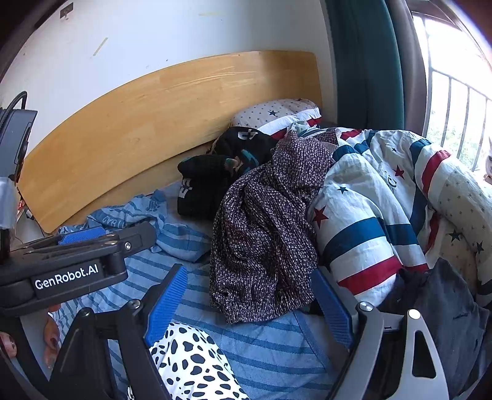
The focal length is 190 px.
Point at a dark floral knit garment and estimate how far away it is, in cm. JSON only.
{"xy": [263, 257], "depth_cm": 35.3}
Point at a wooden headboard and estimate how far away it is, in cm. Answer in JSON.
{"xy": [122, 147], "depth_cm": 56.4}
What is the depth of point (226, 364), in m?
0.241
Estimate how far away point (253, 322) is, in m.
0.322
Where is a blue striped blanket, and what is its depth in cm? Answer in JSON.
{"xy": [277, 358], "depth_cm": 26.3}
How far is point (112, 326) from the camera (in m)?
0.059
